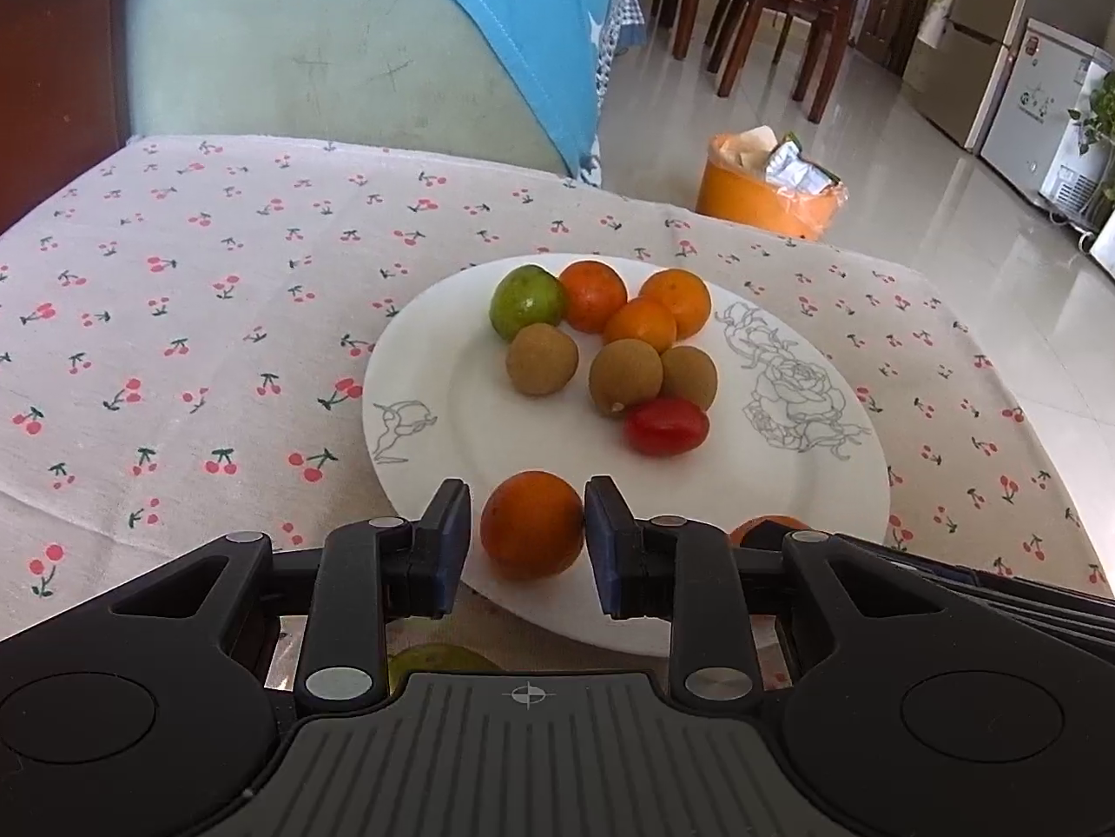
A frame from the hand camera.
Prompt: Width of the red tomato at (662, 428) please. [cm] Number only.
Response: 2.1

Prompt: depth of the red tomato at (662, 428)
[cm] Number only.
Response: 22.7

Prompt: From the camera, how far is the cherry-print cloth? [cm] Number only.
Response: 21.9

